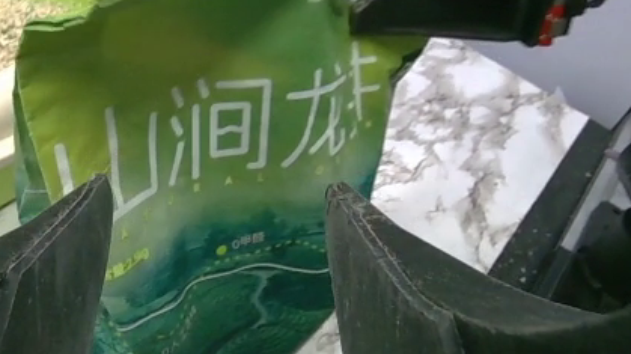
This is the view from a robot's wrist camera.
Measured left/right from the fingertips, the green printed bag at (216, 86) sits 3 mm to the left.
